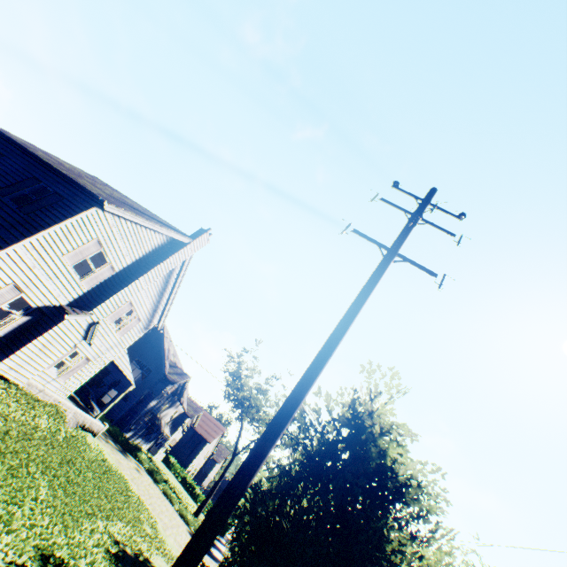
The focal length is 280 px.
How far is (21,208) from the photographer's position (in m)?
11.7

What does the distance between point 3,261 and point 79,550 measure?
1027cm

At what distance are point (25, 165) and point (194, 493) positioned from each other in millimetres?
50726

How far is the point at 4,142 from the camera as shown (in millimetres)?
14609

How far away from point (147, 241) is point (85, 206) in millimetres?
3746

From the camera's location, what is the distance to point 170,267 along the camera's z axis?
17.6 metres

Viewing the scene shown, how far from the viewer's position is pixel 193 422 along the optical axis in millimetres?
47500

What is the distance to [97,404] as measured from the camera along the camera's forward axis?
2997 cm

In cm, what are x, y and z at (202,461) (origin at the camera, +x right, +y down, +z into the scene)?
(-1660, 3638, 5806)

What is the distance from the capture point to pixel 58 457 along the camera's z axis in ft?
40.6

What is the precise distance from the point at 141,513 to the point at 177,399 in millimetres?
23369

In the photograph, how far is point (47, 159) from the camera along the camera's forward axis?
1470cm

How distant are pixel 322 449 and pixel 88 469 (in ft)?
53.8

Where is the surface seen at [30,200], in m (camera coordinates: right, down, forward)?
(-11.80, -3.86, 13.23)

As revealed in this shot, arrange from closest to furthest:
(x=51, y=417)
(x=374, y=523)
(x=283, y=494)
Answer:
(x=374, y=523) < (x=283, y=494) < (x=51, y=417)

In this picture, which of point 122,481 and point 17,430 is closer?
point 17,430

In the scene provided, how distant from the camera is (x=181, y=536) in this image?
21.0 metres

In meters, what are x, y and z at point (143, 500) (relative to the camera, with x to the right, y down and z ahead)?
(-9.53, 14.71, 19.25)

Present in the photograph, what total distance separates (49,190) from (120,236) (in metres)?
3.83

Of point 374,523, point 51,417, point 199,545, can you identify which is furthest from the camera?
point 51,417

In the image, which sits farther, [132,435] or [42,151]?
[132,435]

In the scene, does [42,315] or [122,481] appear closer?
[42,315]

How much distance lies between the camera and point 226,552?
109 feet
